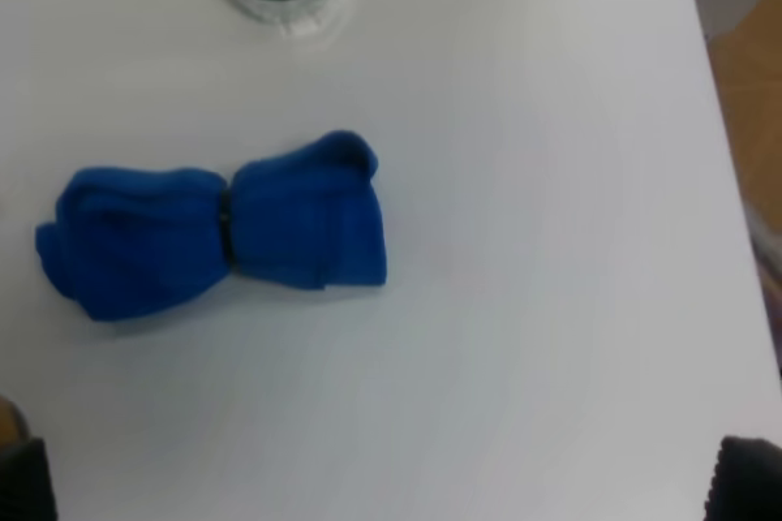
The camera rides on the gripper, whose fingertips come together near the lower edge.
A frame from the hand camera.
The off-center distance of the blue cloth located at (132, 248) from the gripper centerline is 10.0 centimetres left.
Depth-wise, along the approach, the blue cloth lies in front of the fingers by 24.0 centimetres.
